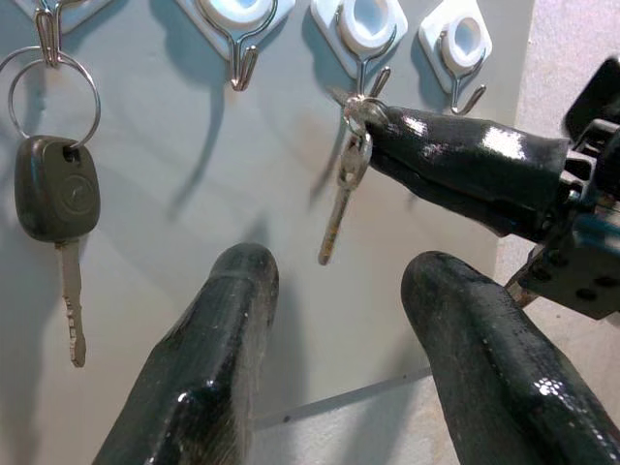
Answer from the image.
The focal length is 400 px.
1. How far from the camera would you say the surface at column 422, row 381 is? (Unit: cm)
26.2 centimetres.
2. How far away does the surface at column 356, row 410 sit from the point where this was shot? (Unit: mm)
237 millimetres.
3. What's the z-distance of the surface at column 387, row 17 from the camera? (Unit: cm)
17.7 centimetres.
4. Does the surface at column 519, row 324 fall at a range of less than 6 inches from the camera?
Yes.
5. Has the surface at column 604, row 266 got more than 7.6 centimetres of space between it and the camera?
Yes.
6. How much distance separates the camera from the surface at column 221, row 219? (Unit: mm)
167 millimetres.
